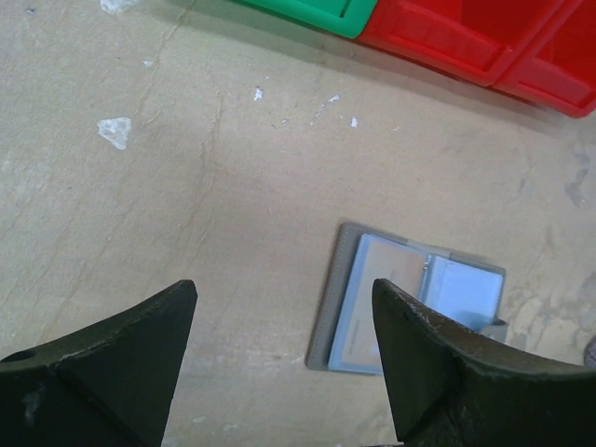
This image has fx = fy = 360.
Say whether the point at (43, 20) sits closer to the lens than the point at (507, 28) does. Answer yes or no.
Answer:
yes
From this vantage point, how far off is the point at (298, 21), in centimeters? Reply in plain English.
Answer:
Approximately 23.4 cm.
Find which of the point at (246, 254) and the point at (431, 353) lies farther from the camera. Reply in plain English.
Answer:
The point at (246, 254), I'd say.
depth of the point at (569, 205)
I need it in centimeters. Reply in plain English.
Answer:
Estimated at 36.5 cm.
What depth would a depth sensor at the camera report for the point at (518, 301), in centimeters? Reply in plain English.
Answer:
About 33.6 cm.
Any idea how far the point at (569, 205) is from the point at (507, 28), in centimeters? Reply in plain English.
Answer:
~20.7 cm
